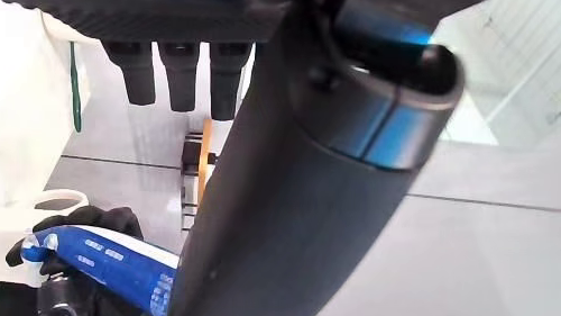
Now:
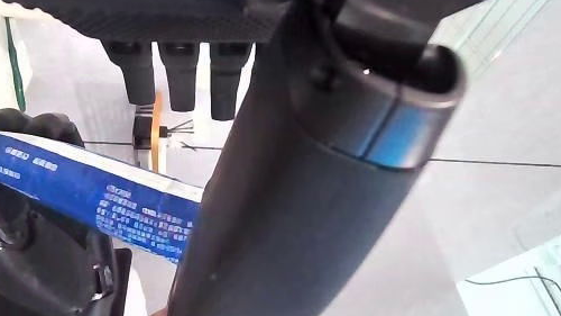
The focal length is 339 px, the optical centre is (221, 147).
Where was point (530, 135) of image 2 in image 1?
[466, 156]
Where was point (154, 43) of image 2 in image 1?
on the gripper
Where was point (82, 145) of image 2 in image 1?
moved
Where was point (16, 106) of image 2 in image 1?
moved
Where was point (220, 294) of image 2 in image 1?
on the gripper
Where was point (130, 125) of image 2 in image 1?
moved
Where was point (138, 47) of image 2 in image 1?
on the gripper
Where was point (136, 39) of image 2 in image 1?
on the gripper
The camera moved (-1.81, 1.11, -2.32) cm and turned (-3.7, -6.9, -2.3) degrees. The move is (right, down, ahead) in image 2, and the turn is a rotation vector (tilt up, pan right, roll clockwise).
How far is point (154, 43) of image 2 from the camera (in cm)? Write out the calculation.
Match in image 1: it moves with the camera, so can't triangulate
Depth ≈ 5.6 cm
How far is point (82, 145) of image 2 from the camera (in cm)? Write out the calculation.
Match in image 1: it moved, so can't triangulate
Depth ≈ 5.3 cm
